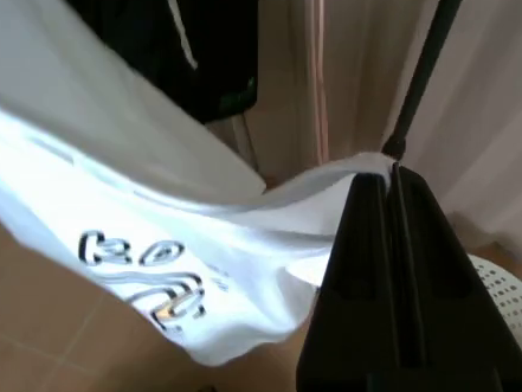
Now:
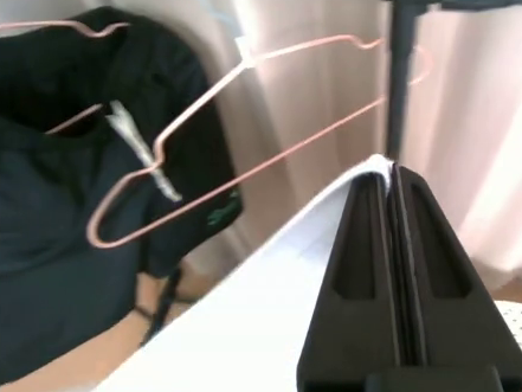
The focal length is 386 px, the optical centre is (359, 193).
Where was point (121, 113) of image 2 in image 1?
out of view
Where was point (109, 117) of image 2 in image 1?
out of view
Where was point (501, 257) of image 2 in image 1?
[486, 221]
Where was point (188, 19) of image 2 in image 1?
out of view
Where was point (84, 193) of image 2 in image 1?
[107, 31]
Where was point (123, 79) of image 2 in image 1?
out of view
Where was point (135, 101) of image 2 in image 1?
out of view
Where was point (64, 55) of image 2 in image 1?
out of view
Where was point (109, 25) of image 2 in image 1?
out of view
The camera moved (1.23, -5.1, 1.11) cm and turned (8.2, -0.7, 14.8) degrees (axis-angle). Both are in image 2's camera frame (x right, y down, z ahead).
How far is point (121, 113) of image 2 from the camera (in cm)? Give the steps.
In image 1: out of view, so can't triangulate
Depth ≈ 52.1 cm
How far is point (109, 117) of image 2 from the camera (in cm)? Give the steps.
In image 1: out of view, so can't triangulate
Depth ≈ 51.4 cm
